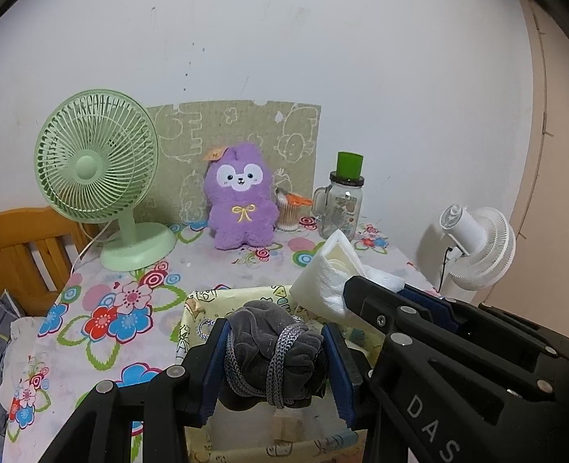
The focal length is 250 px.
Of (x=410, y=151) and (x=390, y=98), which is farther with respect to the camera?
(x=410, y=151)

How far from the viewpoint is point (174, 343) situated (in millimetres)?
264

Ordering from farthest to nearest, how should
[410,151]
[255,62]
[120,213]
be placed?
[410,151]
[255,62]
[120,213]

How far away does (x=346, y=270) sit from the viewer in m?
0.131

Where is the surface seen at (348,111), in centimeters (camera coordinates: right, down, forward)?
(15.6, -29.4, 53.5)

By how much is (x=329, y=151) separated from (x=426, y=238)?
0.496 metres

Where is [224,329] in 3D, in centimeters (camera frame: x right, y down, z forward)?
(-2.6, 4.3, 10.0)

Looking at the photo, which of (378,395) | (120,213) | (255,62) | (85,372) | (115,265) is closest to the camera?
(378,395)

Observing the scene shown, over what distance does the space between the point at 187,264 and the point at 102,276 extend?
17.3 cm

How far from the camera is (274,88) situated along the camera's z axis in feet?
1.566

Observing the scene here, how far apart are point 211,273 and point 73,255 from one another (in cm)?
47.4

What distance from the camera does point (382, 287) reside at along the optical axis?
106 millimetres

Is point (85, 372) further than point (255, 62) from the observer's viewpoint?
No

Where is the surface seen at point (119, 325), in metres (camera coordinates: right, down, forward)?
(-0.234, 0.126, 0.273)

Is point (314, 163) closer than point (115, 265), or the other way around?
point (115, 265)

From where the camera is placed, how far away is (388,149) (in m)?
0.603

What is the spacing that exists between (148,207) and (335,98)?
1.676ft

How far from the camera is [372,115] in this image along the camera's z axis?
1.806 ft

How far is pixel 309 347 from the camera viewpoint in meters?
0.097

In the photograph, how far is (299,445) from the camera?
0.102 metres

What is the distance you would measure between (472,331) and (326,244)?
0.091 metres

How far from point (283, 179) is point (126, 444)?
573 mm

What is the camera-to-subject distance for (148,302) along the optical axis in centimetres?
32.3
